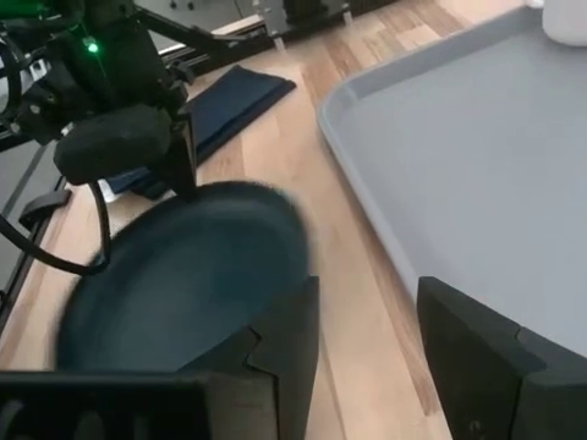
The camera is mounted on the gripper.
Which sits in front relative to the camera, the spot at <210, 199> or the spot at <93, 231>?
the spot at <210, 199>
Tell me the distance from the viewpoint to the spot at <27, 192>. Roughly is fine.
54 centimeters
Estimate the distance from the camera to the spot at <385, 231>. Roughly is fine.
27 centimeters
